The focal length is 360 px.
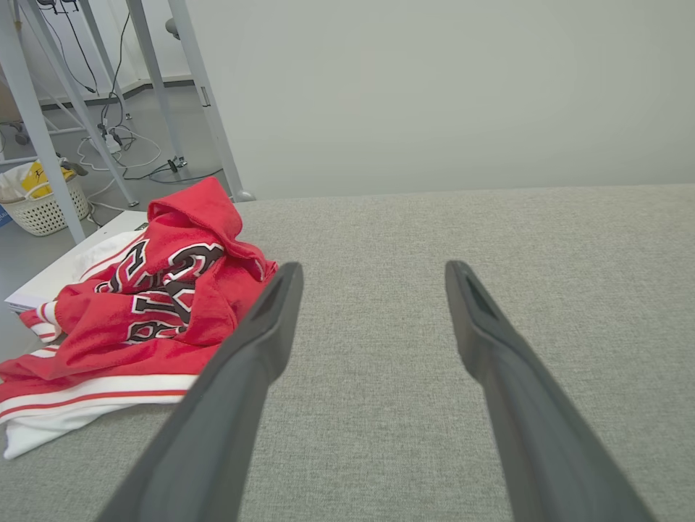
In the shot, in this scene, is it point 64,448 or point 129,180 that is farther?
point 129,180

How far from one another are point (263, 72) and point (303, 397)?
0.555 metres

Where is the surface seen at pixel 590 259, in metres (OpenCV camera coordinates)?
(0.220, -0.002, 0.307)

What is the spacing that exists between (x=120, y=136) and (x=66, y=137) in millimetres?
423

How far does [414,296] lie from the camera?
29.6 cm

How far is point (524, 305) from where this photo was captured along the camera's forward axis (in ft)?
0.903

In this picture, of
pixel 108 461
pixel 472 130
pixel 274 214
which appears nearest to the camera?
pixel 108 461

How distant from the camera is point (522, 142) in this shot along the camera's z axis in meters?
0.610

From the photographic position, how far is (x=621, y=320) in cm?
25.3

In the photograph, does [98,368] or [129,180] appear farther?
[129,180]

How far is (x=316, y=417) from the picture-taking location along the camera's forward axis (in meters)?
0.231

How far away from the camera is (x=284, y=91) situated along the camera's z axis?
609 millimetres

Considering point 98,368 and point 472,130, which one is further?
point 472,130

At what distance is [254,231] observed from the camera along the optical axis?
41.2 cm

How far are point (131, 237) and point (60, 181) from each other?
0.831 m

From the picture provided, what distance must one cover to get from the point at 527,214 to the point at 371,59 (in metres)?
0.363

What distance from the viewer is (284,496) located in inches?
7.92

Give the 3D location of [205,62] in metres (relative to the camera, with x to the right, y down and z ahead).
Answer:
(-0.244, -0.341, 0.595)

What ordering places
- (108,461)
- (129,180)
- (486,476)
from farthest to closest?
(129,180)
(108,461)
(486,476)

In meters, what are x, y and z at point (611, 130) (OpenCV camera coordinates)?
(0.457, -0.225, 0.575)

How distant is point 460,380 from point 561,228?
0.701ft

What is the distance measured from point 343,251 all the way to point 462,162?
1.338ft

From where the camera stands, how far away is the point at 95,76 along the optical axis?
212.8 cm
